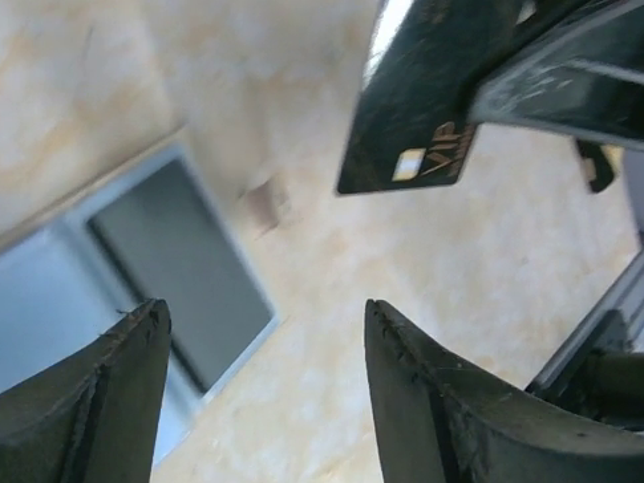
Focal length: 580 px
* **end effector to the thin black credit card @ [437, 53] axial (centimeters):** 7
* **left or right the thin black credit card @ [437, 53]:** right
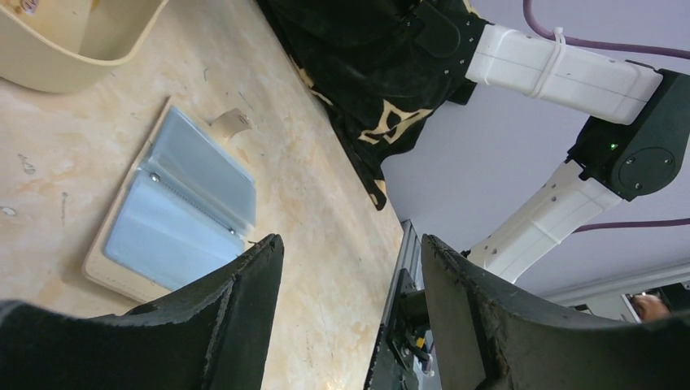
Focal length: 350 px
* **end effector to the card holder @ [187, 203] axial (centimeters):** 7
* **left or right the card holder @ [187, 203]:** left
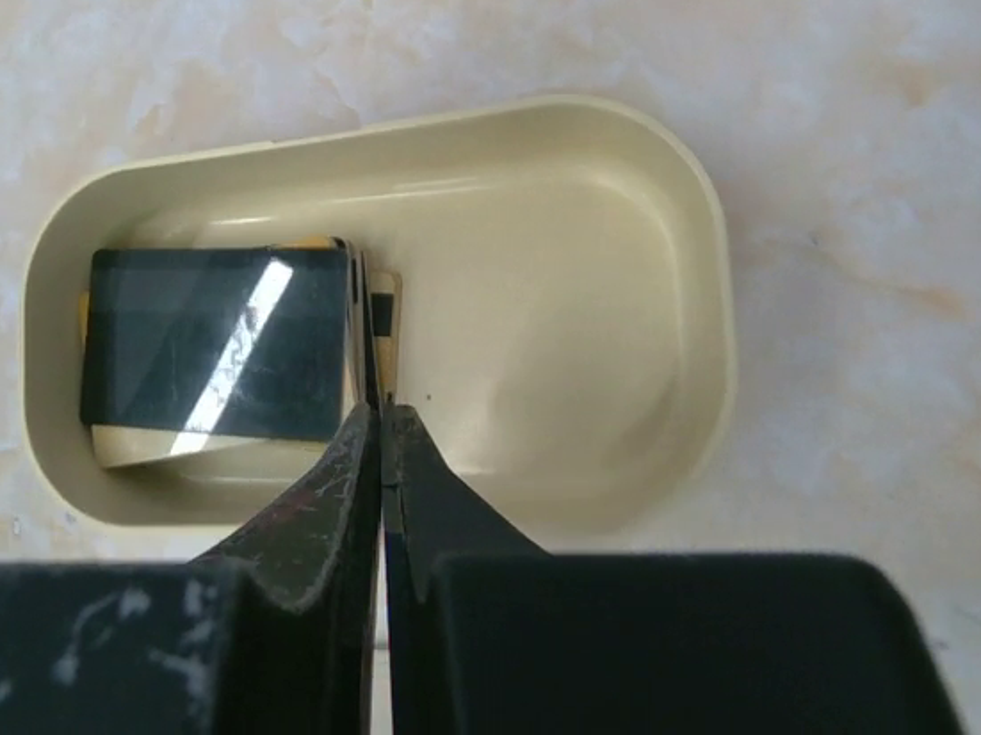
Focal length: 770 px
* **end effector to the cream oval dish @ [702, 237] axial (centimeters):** 6
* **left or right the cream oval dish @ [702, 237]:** right
